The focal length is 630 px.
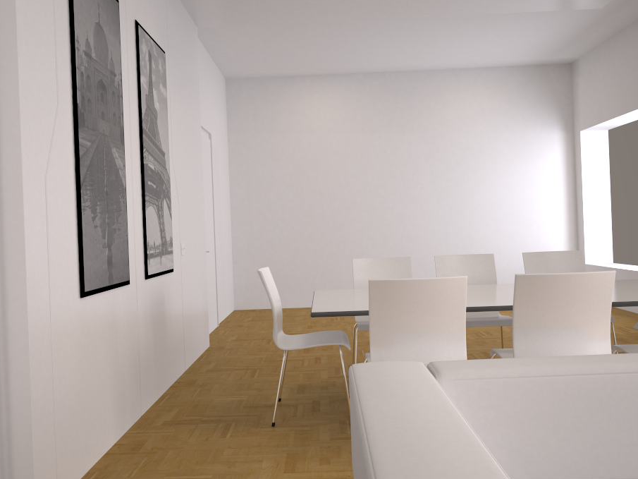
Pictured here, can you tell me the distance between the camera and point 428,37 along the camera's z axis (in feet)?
25.4

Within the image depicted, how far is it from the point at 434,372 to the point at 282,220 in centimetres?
809

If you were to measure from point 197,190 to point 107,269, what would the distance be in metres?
2.78

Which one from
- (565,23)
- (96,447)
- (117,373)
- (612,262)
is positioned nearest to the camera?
(96,447)

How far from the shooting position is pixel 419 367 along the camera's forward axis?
4.75ft

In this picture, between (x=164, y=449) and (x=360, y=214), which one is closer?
(x=164, y=449)

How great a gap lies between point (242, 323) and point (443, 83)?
15.3ft

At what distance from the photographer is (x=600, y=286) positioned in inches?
119

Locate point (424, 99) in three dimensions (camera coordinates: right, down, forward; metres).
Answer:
(1.59, -2.10, 9.39)

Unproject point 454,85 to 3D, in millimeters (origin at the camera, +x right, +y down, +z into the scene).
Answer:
(2028, -2315, 9383)

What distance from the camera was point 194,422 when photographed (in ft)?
12.8

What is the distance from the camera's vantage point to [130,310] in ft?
12.9

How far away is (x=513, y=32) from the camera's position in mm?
7722

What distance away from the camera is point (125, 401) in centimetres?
376

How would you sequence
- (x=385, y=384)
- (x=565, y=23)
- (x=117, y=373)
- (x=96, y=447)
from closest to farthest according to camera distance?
(x=385, y=384)
(x=96, y=447)
(x=117, y=373)
(x=565, y=23)

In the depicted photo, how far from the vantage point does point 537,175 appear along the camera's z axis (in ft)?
30.9

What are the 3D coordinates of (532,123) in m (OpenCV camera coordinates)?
(3.19, -1.74, 9.38)

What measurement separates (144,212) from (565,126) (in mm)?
7223

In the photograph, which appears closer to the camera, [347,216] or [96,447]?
[96,447]

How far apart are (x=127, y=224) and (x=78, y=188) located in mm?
820

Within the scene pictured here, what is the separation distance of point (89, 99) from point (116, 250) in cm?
88

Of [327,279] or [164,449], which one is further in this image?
[327,279]

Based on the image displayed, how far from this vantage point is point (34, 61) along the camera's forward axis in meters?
2.70
